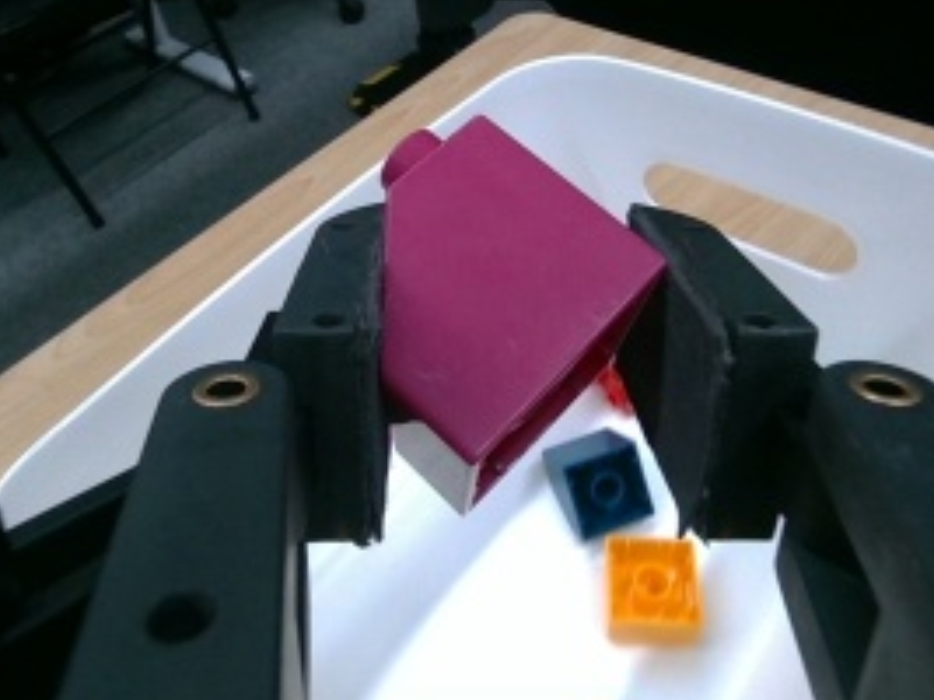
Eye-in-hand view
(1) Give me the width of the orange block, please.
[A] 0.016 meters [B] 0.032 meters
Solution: B
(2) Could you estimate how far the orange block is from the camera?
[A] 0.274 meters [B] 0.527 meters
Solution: A
